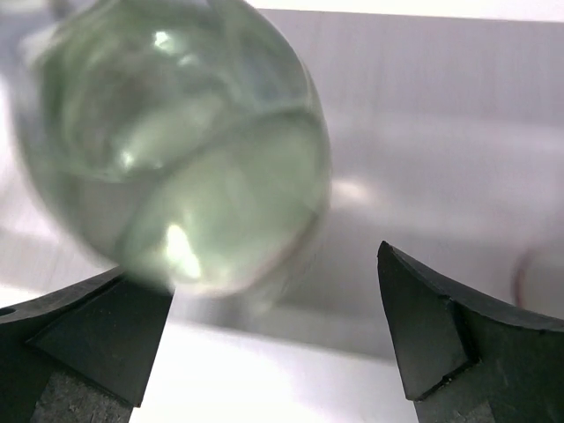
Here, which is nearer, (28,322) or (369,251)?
(28,322)

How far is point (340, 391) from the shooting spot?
15.5 cm

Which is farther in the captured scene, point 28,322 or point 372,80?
point 372,80

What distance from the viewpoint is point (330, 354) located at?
6.15 inches

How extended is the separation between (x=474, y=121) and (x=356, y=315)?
118 mm

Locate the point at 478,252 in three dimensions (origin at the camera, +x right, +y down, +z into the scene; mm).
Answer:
(88, 20, 160)

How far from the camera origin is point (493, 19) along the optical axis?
19.7 centimetres

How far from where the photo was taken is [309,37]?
20.6cm

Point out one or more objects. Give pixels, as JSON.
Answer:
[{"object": "squat clear bottle", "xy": [177, 150]}]

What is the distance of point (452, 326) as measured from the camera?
3.16 inches

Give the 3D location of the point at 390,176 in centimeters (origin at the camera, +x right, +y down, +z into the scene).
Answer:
(5.1, -1.7, 17.5)

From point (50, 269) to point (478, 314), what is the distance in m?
0.198

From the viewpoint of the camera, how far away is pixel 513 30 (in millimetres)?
194

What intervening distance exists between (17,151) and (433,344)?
0.241m

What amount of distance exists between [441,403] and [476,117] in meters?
0.148

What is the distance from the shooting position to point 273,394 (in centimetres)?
15.9

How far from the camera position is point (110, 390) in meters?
0.094

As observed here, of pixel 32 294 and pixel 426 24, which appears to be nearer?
pixel 32 294
